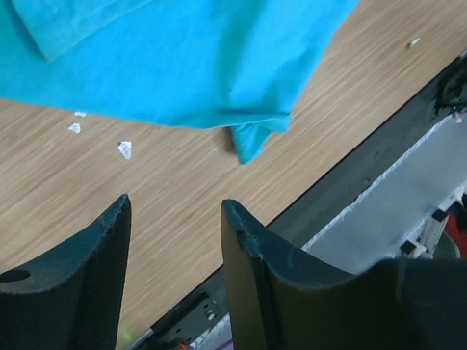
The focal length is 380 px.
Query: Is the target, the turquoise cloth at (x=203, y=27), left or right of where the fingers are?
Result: right
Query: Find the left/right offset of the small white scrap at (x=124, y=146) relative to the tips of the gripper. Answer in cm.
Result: 3.7 cm left
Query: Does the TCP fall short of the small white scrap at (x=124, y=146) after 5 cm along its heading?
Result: yes
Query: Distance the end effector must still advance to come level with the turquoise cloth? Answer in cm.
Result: 12.8 cm
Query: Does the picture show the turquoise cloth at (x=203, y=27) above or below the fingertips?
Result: above
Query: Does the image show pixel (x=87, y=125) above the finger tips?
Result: yes
